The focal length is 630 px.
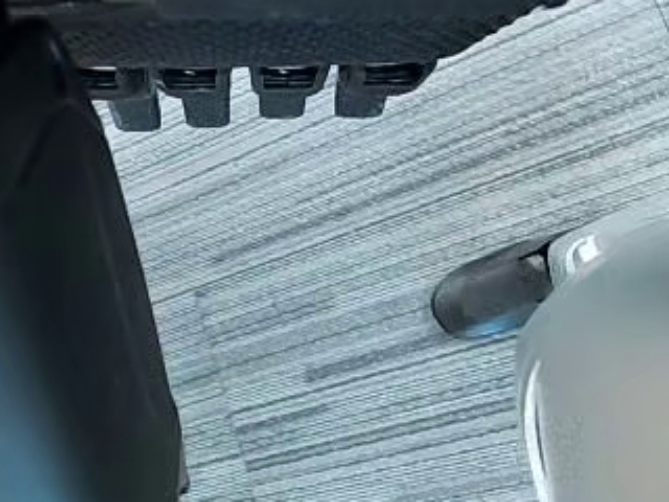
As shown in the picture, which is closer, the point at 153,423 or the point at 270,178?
the point at 153,423

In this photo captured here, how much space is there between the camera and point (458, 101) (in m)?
0.591

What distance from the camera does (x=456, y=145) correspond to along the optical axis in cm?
58.9

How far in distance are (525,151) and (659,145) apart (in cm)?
10.0

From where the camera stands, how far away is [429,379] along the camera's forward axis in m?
0.584

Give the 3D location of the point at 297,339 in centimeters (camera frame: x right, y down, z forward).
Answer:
(-3.7, 8.7, 61.8)

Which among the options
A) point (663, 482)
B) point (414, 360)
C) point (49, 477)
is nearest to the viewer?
point (49, 477)

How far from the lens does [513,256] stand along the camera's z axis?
54.7 cm

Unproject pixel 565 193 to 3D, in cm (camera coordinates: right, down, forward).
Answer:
(19.4, -4.9, 56.4)

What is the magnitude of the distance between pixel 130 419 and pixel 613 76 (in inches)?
22.69

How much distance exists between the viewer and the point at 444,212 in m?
0.589

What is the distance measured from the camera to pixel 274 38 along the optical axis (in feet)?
0.225

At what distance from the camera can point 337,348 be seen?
0.608 meters

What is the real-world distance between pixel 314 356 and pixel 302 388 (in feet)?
0.110

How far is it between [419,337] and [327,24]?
1.768ft

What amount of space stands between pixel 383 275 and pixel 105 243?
1.779 feet

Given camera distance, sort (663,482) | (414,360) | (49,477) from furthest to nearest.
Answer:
(414,360) > (663,482) > (49,477)

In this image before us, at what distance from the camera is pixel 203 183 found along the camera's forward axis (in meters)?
0.654

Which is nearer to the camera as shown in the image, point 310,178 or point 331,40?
point 331,40

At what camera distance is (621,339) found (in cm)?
16.6

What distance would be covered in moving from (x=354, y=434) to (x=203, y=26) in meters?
0.571

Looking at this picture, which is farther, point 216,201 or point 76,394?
point 216,201

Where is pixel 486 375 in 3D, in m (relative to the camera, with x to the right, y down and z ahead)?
(0.131, 0.109, 0.573)
